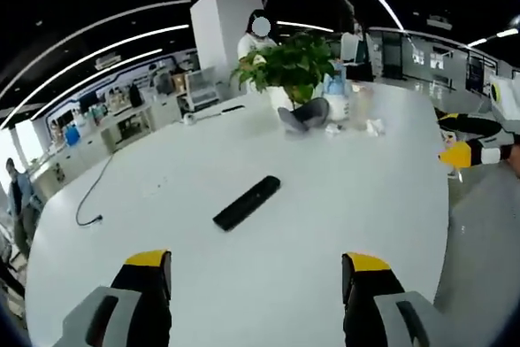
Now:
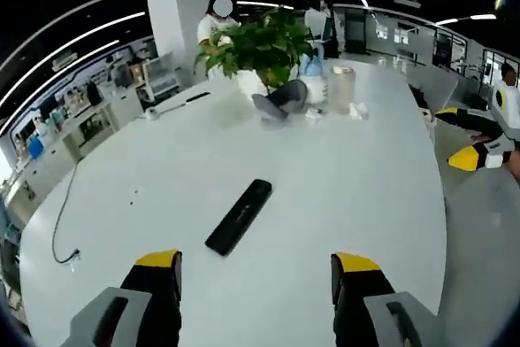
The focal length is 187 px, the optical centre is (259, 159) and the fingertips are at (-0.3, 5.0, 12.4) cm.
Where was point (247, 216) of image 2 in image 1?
[253, 203]
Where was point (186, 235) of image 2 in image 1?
[197, 219]
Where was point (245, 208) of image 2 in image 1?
[255, 196]
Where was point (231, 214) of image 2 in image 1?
[240, 199]
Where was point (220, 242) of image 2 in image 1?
[225, 220]
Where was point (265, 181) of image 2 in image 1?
[276, 178]
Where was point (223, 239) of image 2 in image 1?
[228, 218]
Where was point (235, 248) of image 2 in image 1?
[238, 227]
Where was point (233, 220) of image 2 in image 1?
[241, 204]
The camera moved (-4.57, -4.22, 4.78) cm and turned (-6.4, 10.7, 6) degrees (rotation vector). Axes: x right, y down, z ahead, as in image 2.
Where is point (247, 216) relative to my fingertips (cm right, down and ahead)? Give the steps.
Same point in image 1: (253, 203)
Lens distortion: small
Without the rotation = (253, 203) rotated by (6.4, -10.7, -6) degrees = (222, 184)
Shift in y = 184 - 216 = -32 px
Pixels from centre = 184 - 159 = 25 px
Depth = (focal length × move down - pixels from centre × move ahead) / shift = (187 × (-4.22) - 25 × 4.78) / (-32) = (-789.14 - 119.5) / (-32) = -908.64 / (-32) = 28.4 cm
Right of the camera ≈ -1.9 cm
Down from the camera ≈ 8.9 cm
Offset = (right, down, depth) - fingertips = (-1.9, 8.9, 28.4) - (-0.3, 5.0, 12.4) = (-1.6, 3.9, 16.0) cm
Between the fingers? no
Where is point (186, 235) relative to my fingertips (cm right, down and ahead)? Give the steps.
Same point in image 1: (197, 219)
Lens distortion: too large to triangulate
Depth by eye ≈ 27.2 cm
Right of the camera ≈ -12.0 cm
Down from the camera ≈ 12.4 cm
Offset = (right, down, depth) - fingertips = (-12.0, 12.4, 27.2) - (-0.3, 5.0, 12.4) = (-11.7, 7.4, 14.8) cm
Between the fingers? no
